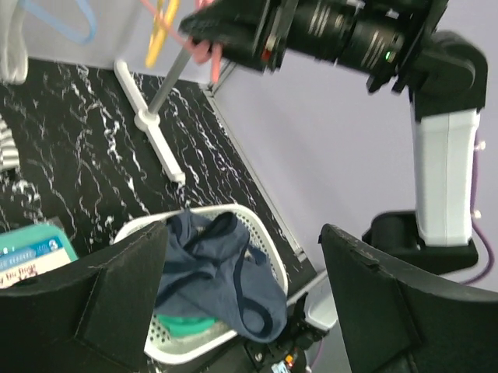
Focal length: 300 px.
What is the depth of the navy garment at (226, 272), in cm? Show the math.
True size ≈ 18.4 cm
Edge pixels: (220, 319), (234, 214)
Apparent size = √((234 - 220)² + (319 - 214)²) = 106 px
Distance = focal length × true size / apparent size = 300 × 18.4 / 106 = 52.1 cm
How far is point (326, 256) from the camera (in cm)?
14.4
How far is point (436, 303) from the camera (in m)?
0.06
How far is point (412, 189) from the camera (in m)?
0.75
